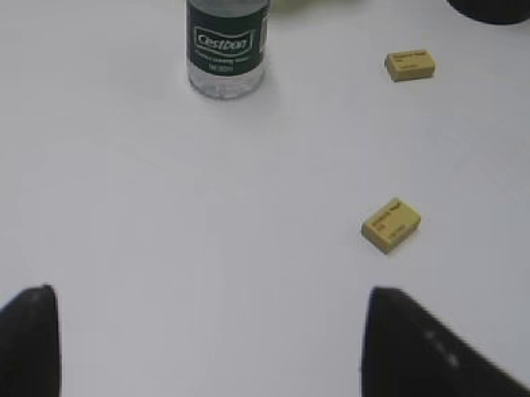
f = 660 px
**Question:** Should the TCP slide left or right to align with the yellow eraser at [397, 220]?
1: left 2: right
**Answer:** 2: right

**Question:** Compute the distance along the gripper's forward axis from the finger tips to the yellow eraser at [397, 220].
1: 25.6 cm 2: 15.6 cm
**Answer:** 1: 25.6 cm

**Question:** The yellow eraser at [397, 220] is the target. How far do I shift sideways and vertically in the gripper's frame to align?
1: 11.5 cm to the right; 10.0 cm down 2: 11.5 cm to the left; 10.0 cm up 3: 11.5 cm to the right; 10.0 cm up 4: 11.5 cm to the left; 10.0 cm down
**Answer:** 1: 11.5 cm to the right; 10.0 cm down

